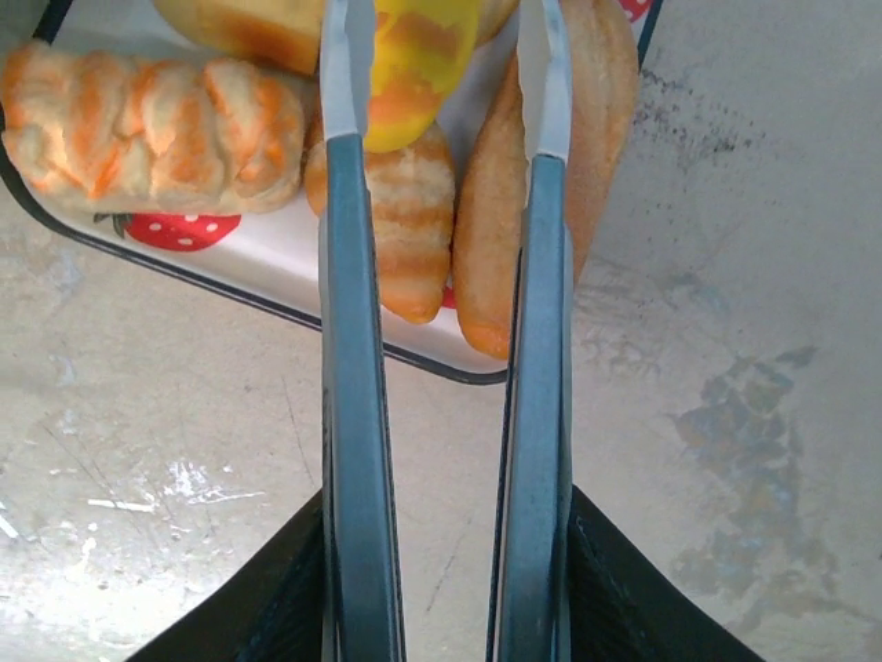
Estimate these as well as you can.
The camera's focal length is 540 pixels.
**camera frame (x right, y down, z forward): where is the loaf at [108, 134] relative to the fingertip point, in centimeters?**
(-12.6, -10.5, 10.4)

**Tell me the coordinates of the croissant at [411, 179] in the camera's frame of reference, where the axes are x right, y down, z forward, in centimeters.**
(-1.3, -6.3, 23.2)

